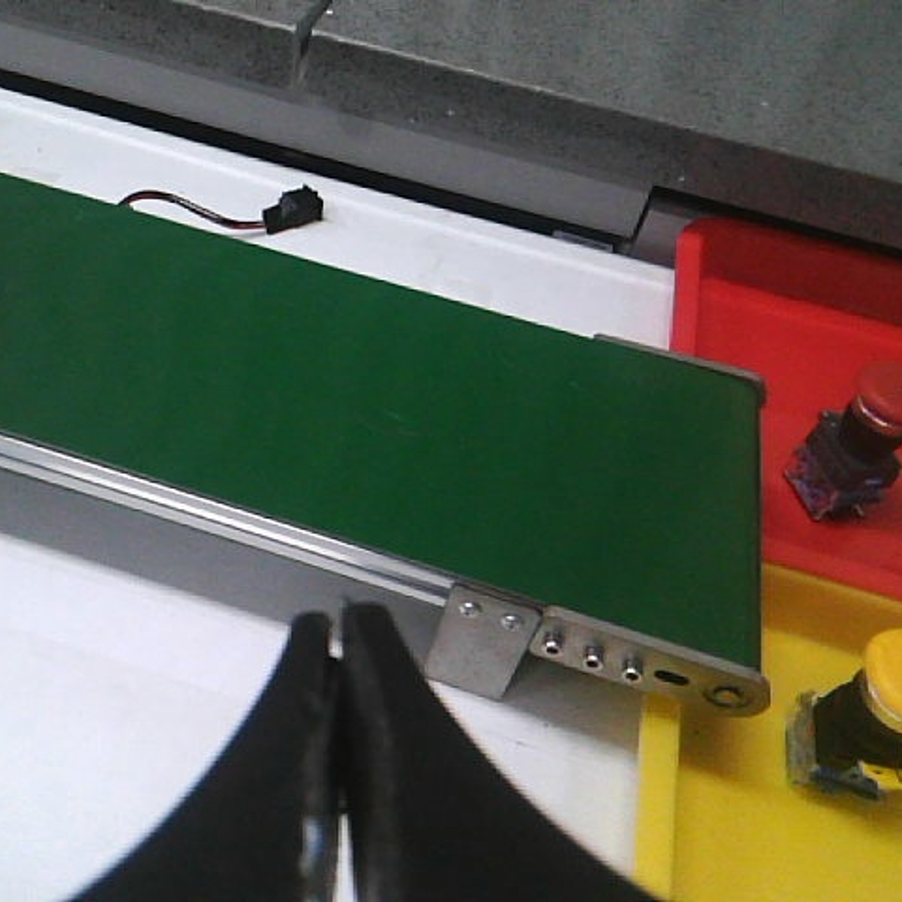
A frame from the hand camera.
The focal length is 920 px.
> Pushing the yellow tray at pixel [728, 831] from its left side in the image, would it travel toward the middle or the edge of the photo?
the edge
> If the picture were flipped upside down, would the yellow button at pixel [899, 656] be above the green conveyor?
yes
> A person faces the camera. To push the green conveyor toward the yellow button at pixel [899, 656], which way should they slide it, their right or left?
left
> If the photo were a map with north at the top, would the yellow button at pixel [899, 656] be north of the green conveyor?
no
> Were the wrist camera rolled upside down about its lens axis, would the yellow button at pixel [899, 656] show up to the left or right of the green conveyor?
left
